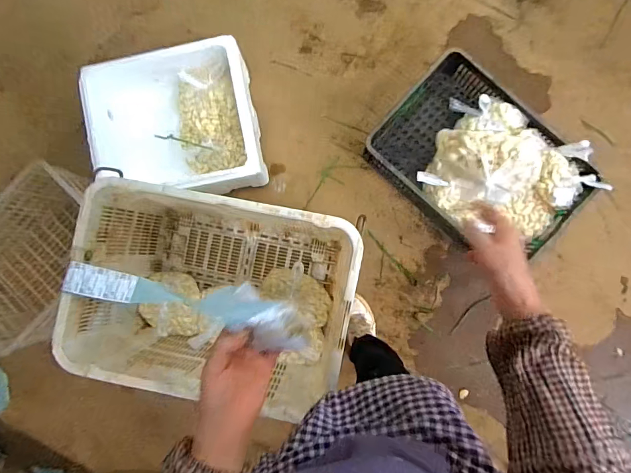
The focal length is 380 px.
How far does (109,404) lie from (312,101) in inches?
49.46

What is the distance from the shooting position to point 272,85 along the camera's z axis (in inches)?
53.77

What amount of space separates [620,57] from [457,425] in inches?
55.41

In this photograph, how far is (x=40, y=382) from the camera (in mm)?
1402

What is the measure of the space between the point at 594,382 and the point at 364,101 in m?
1.207

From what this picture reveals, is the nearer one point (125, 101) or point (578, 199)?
point (578, 199)

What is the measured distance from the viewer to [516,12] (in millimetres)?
1294

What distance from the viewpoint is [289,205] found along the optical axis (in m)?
1.316

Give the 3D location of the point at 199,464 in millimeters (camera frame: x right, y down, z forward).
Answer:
(-109, 214, 356)

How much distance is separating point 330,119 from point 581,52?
2.861 ft

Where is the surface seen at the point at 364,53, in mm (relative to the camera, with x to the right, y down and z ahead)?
(174, -647, 1342)

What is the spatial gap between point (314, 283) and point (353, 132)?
548 mm

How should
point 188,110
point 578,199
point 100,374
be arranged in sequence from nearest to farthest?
point 100,374
point 578,199
point 188,110

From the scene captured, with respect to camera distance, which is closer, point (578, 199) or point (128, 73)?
point (578, 199)

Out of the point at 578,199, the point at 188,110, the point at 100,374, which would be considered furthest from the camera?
the point at 188,110

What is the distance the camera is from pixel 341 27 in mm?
1350

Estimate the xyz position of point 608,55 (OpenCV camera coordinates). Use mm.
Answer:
(992, -611, 1285)

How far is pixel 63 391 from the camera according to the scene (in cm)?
136.5

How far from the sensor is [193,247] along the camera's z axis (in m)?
1.356

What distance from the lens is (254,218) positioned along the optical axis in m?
1.332

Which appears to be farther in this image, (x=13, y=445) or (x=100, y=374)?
(x=13, y=445)

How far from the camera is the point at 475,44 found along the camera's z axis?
130.9cm

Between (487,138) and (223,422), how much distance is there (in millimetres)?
724
